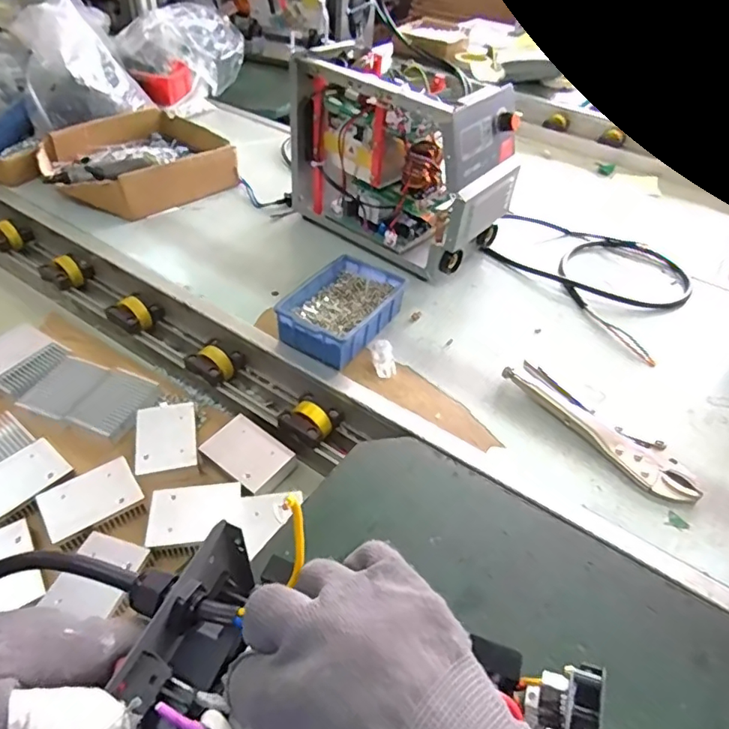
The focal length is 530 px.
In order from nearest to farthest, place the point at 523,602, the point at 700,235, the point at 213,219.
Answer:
the point at 523,602 < the point at 213,219 < the point at 700,235

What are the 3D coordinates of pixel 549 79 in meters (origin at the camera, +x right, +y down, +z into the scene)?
(0.491, -0.756, 1.416)

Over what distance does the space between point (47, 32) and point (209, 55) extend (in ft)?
1.028

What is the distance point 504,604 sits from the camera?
1.366 feet

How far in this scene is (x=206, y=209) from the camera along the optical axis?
0.843 metres

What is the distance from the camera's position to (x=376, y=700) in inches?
6.94

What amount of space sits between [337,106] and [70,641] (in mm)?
670

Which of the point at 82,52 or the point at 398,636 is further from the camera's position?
the point at 82,52

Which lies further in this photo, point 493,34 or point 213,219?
point 493,34

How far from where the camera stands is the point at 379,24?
1467mm

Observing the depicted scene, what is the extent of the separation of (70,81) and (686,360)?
1031 mm

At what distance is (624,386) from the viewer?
24.43 inches

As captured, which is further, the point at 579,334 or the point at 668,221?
the point at 668,221

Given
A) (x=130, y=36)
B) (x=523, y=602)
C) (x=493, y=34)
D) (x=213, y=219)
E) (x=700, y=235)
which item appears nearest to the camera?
(x=523, y=602)

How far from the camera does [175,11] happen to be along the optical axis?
103.0 cm

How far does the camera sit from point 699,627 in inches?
16.65

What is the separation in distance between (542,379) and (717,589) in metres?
0.247

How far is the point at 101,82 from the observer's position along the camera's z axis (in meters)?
0.891

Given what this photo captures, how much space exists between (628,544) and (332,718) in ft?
1.275

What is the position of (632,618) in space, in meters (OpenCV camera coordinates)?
(0.213, 0.201, 0.423)

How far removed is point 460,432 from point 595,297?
0.330 m

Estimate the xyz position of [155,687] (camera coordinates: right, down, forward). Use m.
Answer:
(-0.089, 0.137, 0.226)

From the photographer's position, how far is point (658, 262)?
811 millimetres
